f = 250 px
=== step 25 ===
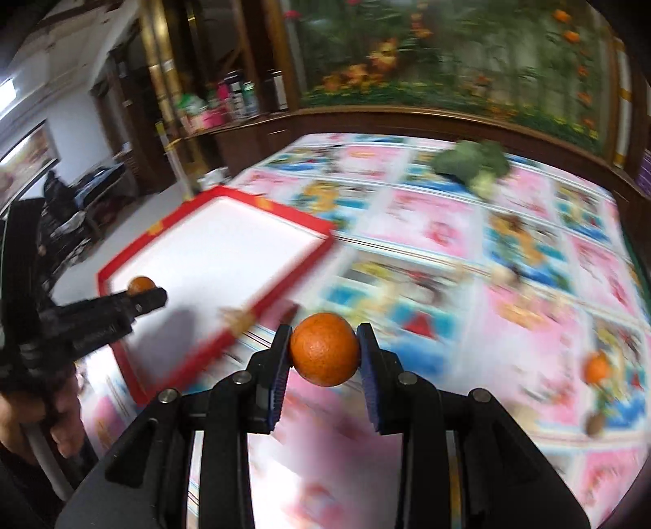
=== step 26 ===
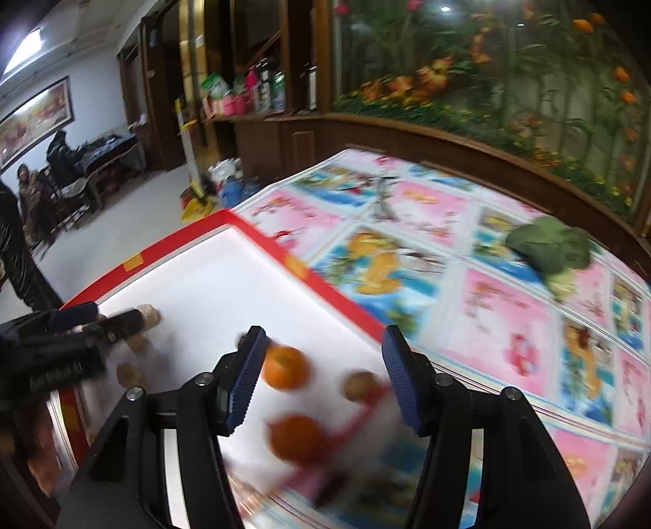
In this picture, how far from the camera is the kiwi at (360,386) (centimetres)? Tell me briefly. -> Roughly 14.1 centimeters.
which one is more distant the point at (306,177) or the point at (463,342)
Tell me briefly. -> The point at (306,177) is more distant.
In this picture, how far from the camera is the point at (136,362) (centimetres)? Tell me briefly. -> That's 15.5 centimeters.
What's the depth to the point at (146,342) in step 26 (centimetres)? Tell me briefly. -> Roughly 17.0 centimeters from the viewpoint.
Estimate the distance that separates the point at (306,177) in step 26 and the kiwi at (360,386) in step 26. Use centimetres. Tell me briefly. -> Just about 34.3 centimeters.
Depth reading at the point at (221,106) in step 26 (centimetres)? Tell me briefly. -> The depth is 131.6 centimeters.
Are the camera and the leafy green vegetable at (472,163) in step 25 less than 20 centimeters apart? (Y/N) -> N
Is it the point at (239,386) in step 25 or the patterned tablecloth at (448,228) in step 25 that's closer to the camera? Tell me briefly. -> The nearer one is the point at (239,386) in step 25.
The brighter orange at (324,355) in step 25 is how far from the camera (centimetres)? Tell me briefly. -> It's roughly 9.3 centimeters from the lens.
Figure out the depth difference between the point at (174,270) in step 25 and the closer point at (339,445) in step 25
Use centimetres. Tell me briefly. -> It's 14.1 centimeters farther away.
